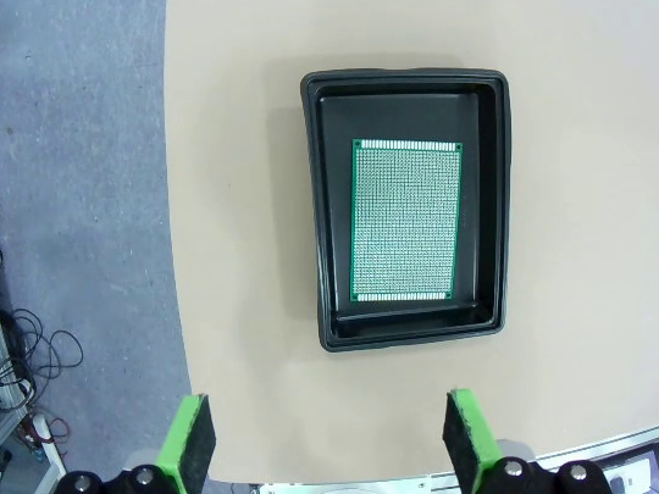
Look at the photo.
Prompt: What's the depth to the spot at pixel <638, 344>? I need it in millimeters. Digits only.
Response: 365

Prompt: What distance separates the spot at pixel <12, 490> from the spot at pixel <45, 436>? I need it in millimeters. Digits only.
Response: 342

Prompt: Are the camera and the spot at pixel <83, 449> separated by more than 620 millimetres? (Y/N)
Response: Y

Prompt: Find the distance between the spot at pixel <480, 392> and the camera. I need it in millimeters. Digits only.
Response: 361

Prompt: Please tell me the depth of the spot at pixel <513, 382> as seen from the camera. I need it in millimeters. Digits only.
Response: 362

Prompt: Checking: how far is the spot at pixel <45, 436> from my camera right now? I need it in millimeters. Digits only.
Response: 1293

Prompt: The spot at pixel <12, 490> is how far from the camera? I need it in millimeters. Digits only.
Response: 1228

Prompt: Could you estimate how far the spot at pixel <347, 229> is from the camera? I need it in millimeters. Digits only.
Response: 315

